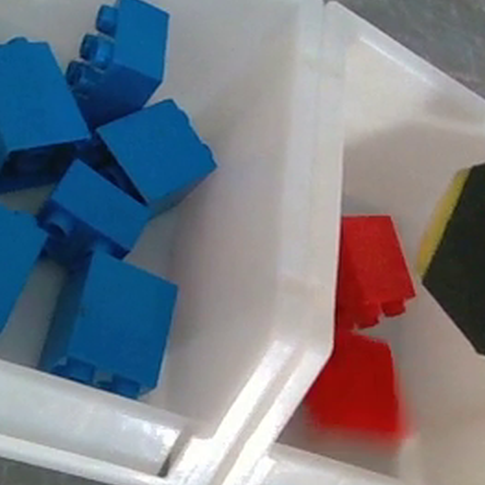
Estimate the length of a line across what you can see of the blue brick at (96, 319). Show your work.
True span ≈ 3.8 cm
Edge pixels: (58, 307), (167, 341)
Apparent span = √((167 − 58)² + (341 − 307)²) = 114 px
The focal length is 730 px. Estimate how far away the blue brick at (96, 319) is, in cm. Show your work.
Depth = focal length × true span / apparent span = 730 × 3.8 / 114 = 24.3 cm
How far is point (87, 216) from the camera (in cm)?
23.6
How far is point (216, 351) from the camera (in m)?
0.229
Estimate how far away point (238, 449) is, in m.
0.222
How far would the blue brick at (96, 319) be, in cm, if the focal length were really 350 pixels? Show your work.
Depth = focal length × true span / apparent span = 350 × 3.8 / 114 = 11.7 cm
